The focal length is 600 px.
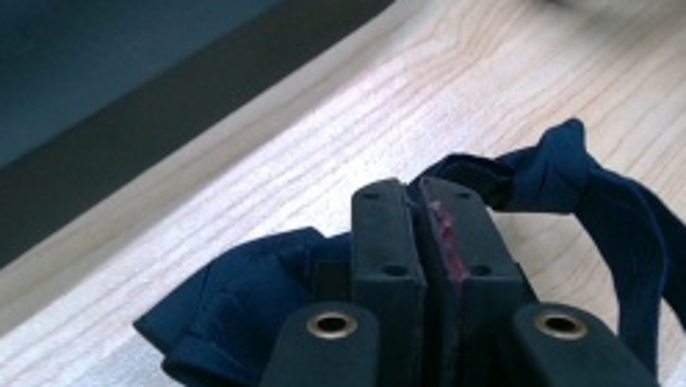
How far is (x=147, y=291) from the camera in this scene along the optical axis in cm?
13.8

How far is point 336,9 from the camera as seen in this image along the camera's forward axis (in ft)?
0.577

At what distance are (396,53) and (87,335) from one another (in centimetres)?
12.0

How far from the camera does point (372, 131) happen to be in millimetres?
171

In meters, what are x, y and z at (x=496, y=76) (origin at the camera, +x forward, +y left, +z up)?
(0.188, -0.048, 0.037)

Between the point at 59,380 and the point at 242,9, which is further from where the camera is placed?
the point at 242,9

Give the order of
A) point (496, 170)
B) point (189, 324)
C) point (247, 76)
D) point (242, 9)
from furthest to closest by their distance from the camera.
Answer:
point (242, 9)
point (247, 76)
point (496, 170)
point (189, 324)

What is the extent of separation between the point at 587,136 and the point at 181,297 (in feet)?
0.411

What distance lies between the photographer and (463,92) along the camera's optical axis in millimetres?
182

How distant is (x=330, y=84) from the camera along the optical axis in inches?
7.08

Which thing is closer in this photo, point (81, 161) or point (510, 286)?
point (510, 286)

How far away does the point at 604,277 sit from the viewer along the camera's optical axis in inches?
5.86

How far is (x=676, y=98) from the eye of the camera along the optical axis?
188 millimetres

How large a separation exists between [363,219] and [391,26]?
0.119 m

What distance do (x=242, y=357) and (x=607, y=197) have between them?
7.8 centimetres

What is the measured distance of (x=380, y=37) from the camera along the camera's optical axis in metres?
0.193

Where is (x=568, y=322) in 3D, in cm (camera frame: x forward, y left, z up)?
(7.2, -2.7, -1.6)
